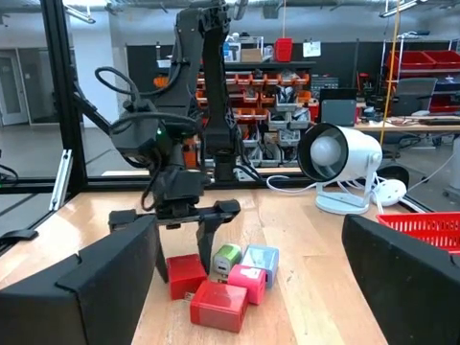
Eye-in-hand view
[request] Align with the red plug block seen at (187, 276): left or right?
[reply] Left.
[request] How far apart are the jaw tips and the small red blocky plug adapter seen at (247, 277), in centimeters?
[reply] Approx. 26.4 cm.
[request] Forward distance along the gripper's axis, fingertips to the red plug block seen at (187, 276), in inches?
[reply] Approx. 8.2 in.
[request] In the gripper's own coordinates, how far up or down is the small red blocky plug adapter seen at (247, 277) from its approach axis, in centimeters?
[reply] 18.0 cm down.
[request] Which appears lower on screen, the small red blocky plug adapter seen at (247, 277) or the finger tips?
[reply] The small red blocky plug adapter seen at (247, 277).
